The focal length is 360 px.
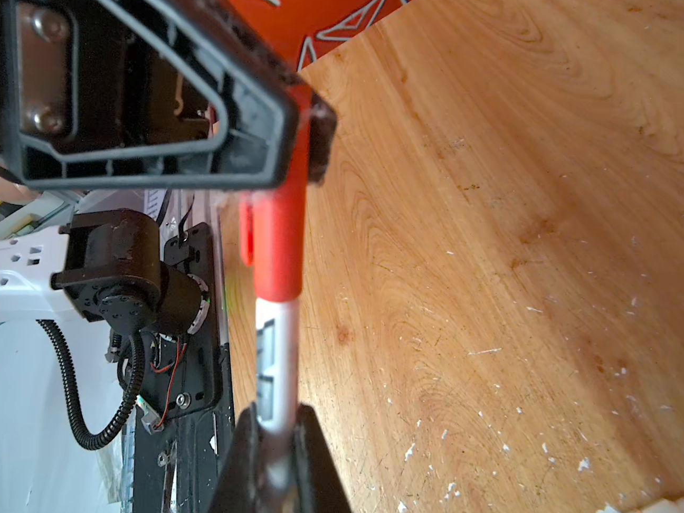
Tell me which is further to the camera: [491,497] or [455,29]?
[455,29]

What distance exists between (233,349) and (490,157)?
291mm

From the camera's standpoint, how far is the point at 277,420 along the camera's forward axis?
3.31 inches

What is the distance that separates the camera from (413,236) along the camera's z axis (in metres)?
0.330

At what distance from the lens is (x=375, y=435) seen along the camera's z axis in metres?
0.283

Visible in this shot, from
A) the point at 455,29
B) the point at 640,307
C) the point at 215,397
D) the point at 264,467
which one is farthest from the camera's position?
the point at 455,29

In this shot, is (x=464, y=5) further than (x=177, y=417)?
Yes

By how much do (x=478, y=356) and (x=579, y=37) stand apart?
0.285 m

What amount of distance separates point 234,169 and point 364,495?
26.9cm

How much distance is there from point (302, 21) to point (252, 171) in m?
0.502

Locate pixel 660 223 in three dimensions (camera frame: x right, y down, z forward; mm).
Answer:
(206, -23, 277)

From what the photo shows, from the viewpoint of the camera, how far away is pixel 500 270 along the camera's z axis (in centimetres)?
29.8

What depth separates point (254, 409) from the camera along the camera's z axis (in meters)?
0.089

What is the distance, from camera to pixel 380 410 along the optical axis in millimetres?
288

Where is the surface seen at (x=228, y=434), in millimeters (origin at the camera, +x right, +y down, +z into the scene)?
(-104, 149, 320)

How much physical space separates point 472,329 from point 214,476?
9.59 inches

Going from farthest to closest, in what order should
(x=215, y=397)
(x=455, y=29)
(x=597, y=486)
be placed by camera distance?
1. (x=455, y=29)
2. (x=215, y=397)
3. (x=597, y=486)

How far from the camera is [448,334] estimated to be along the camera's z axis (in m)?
0.292

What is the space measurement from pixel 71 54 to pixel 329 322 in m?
0.277

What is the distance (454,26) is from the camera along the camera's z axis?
1.325 ft

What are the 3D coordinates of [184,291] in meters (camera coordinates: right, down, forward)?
(-0.159, 0.033, 0.339)

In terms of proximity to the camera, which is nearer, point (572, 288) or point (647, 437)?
point (647, 437)

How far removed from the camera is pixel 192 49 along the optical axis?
6.1 cm
